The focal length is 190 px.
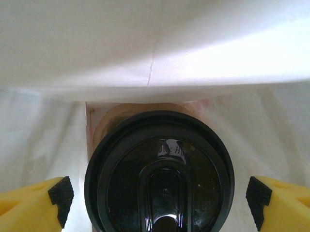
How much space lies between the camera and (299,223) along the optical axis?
0.200 ft

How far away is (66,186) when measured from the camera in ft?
0.297

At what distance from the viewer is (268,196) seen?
7.6 centimetres

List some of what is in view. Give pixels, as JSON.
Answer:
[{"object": "cup", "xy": [160, 174]}]

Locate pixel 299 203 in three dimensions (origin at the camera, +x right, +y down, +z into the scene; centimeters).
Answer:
(4.9, 3.0, 6.5)

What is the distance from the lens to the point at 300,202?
0.067 metres

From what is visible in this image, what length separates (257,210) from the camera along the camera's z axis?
0.279 ft

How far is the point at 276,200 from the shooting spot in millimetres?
72

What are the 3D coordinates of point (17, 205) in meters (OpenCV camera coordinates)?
(-0.050, 0.032, 0.068)

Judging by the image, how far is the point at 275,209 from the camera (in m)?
0.073

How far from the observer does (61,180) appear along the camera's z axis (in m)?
0.085
